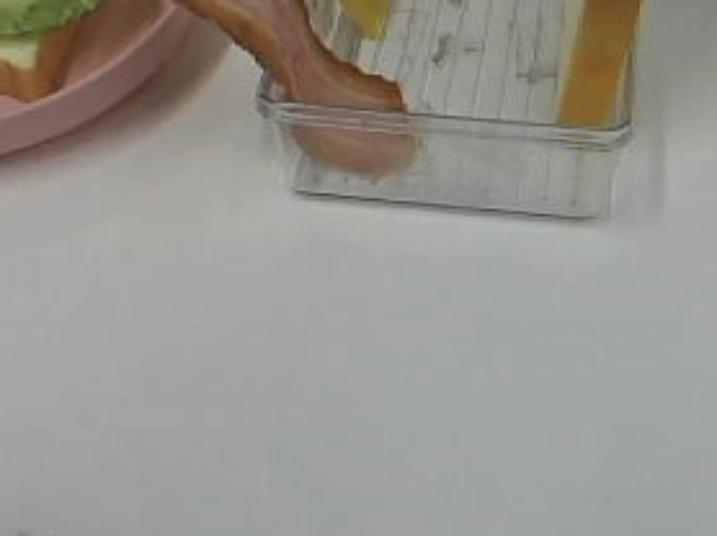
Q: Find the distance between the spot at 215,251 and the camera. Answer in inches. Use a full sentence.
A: The range from the camera to the spot at 215,251 is 18.7 inches.
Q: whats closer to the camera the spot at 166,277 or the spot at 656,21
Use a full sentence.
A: Between the spot at 166,277 and the spot at 656,21, the one closer to the camera is the spot at 166,277.
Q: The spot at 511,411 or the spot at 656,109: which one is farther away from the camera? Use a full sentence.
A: Between the spot at 656,109 and the spot at 511,411, the one that lies farther from the camera is the spot at 656,109.
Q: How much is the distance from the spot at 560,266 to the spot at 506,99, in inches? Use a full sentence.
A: The real-world distance between the spot at 560,266 and the spot at 506,99 is approximately 3.6 inches.
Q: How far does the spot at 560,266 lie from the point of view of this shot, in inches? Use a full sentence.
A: Relative to the camera, the spot at 560,266 sits at a depth of 18.1 inches.
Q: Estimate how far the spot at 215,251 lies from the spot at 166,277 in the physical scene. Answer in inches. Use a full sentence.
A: The real-world distance between the spot at 166,277 and the spot at 215,251 is approximately 0.8 inches.
